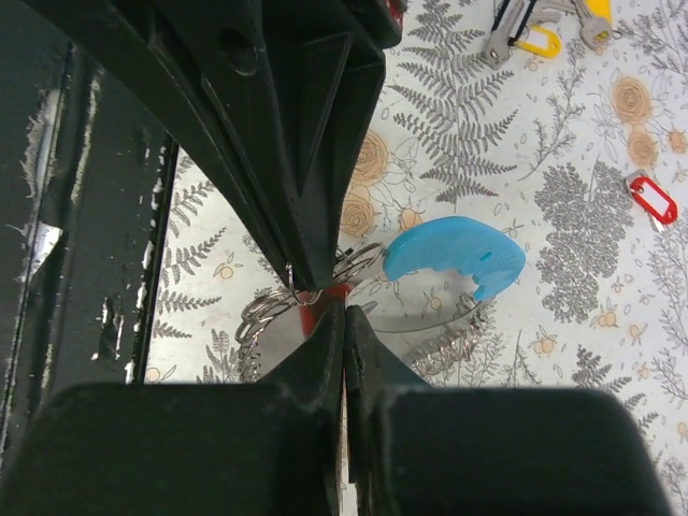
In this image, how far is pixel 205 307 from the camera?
0.834 ft

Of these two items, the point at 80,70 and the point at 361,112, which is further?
the point at 80,70

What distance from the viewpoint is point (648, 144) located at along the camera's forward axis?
340mm

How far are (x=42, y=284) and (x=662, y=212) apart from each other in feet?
1.442

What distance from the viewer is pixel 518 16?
30.7 centimetres

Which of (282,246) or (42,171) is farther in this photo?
(42,171)

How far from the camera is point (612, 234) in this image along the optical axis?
326 millimetres

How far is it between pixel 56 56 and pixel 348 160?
0.701 feet

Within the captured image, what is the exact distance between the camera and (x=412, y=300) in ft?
0.934

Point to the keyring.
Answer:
(452, 249)

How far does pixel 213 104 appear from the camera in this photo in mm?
104

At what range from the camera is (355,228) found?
0.279 m

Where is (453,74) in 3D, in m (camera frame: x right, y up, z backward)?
(0.076, 0.136, -0.303)

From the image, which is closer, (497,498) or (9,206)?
(497,498)

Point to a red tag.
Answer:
[313,315]

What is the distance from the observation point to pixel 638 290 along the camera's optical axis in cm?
32.8

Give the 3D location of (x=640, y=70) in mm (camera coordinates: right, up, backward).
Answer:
(241, 159, -343)

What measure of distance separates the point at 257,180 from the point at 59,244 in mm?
189

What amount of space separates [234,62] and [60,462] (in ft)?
0.272
